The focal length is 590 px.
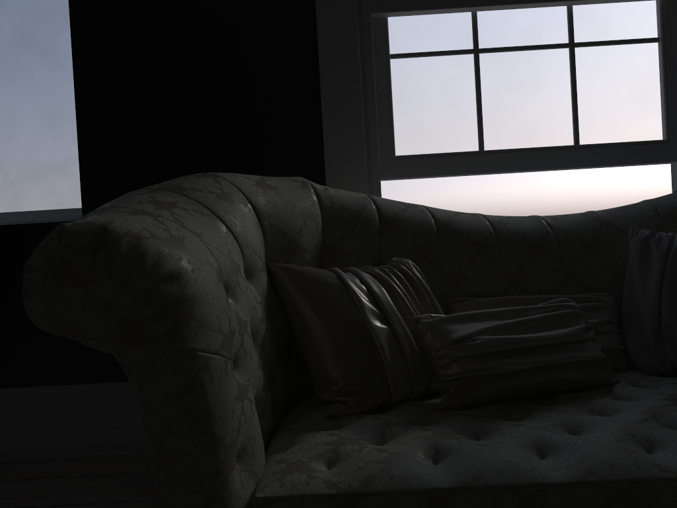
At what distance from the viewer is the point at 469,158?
8.60ft

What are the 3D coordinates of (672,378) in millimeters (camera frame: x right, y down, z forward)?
(933, 313, 1636)

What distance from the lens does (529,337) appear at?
1498mm

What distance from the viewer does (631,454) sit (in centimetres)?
111

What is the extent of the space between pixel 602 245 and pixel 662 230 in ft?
0.69

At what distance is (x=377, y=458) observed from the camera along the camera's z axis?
1.16 metres

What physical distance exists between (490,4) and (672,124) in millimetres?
969

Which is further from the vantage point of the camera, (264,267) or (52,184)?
(52,184)

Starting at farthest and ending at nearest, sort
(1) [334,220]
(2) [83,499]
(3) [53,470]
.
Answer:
(3) [53,470] → (2) [83,499] → (1) [334,220]

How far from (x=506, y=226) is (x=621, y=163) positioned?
0.91 meters

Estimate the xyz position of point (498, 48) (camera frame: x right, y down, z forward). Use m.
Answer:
(0.72, -0.97, 2.63)

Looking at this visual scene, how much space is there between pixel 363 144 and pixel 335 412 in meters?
1.41

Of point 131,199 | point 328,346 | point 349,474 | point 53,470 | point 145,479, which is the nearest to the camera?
point 349,474

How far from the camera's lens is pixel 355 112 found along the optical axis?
2.54 meters

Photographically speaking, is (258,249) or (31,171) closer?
(258,249)

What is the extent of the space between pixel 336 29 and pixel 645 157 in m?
1.48

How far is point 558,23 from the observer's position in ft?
8.64

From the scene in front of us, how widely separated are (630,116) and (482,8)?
0.82 metres

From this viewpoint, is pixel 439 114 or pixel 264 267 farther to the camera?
pixel 439 114

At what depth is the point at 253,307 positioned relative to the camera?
4.76ft

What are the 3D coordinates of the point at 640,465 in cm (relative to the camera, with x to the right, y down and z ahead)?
(56, 37, 108)

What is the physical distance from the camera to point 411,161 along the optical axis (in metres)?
2.62

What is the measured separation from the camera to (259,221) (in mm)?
1689
